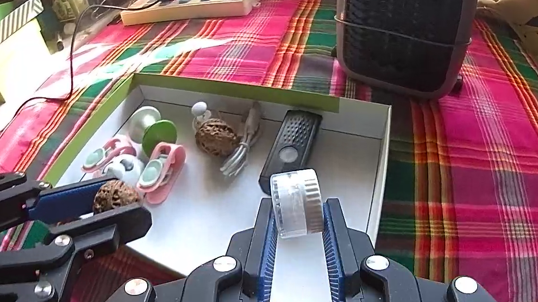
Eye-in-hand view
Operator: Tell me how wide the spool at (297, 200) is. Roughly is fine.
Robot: Best guess: 0.02 meters.
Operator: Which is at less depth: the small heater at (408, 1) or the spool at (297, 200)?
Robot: The spool.
